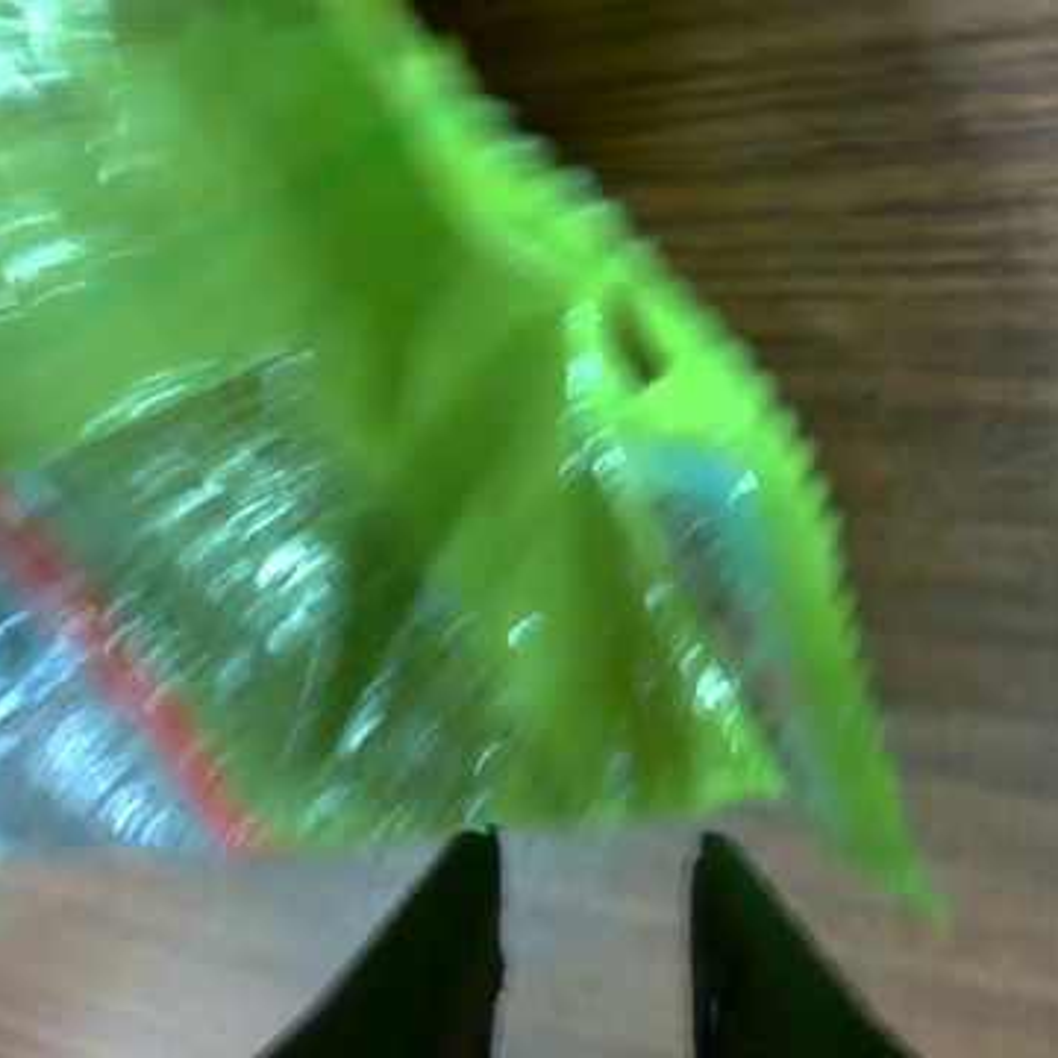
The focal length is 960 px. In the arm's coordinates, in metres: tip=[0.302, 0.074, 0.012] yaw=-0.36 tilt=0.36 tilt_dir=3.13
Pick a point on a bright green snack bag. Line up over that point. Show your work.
Bright green snack bag: pixel (312, 392)
Where the gripper would land: (662, 714)
Error right in the picture ≈ -0.027 m
Error up in the picture ≈ 0.046 m
Picture right, in the arm's axes = (cos(yaw), sin(yaw)) = (cos(-0.36), sin(-0.36)) = (0.936, -0.352)
Picture up, in the arm's axes = (-sin(yaw), cos(yaw)) = (0.352, 0.936)
Move = error right * picture right + error up * picture up = -0.027 * (0.936, -0.352) + 0.046 * (0.352, 0.936) = (-0.009, 0.053) m
Target = tip + move = (0.302, 0.074) + (-0.009, 0.053) = (0.293, 0.127) m
Length of the move = sqrt((-0.009)^2 + 0.053^2) = 0.054 m
Lined up to begin with (within 0.02 m)? 0.054 >= 0.02, so no
